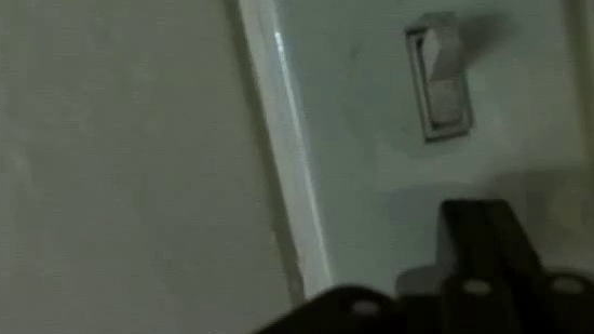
The surface at <55, 187> — depth, in inches? Number only.
6.7

In this picture, how far from the camera is the surface at <394, 262>, in inches? Number only.
7.0

Looking at this photo, what's the depth of the switch @ <443, 79>, in inches? Number only.
6.8

camera to the surface at <436, 245> distance pls
In inches, please. Number only.
6.4

Give an estimate of the distance between the switch @ <443, 79> and the surface at <40, 164>. In inches, please. Number only.
3.5

